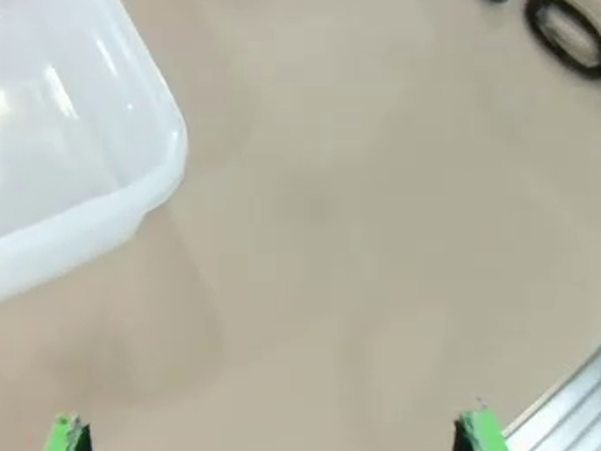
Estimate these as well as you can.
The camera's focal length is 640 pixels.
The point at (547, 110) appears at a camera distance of 0.643m.
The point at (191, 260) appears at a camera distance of 0.443m.
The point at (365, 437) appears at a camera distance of 0.427m.
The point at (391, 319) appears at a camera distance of 0.475m.
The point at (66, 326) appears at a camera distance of 0.394m.
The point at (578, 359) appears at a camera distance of 0.518m.
